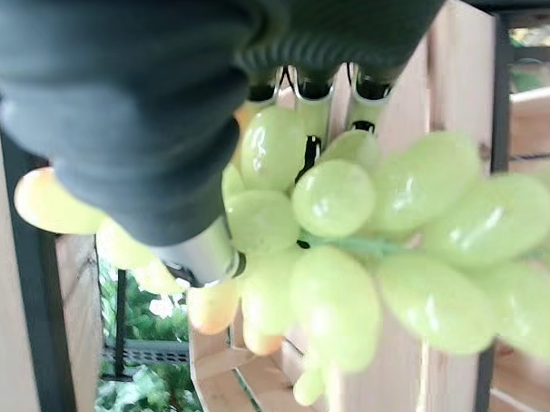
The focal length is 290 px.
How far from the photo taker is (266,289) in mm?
102

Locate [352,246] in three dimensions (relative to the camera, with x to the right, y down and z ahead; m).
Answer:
(0.027, 0.014, 0.100)

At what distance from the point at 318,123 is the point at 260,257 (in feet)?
0.227

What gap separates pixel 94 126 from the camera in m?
0.048

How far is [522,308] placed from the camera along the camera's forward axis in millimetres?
83

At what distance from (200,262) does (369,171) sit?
7.1 cm

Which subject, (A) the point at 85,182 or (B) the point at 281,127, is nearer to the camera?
(A) the point at 85,182

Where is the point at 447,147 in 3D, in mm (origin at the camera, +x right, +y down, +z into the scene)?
(52, -18, 89)

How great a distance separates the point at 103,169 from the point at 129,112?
1.4cm

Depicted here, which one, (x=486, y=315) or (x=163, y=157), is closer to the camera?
(x=163, y=157)

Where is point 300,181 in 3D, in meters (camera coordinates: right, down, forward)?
(0.008, -0.008, 0.094)

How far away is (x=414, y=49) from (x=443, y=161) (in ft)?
0.107

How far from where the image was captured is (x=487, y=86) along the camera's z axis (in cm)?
23.1

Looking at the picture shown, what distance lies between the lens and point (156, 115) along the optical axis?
1.90 inches

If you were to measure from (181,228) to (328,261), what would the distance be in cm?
4.8

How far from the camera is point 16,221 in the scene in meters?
0.205

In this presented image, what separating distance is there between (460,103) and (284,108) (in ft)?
0.574

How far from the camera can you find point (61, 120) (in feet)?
0.160

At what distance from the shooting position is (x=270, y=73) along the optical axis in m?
0.108

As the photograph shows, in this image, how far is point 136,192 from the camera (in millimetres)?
58

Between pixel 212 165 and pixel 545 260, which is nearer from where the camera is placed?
pixel 212 165
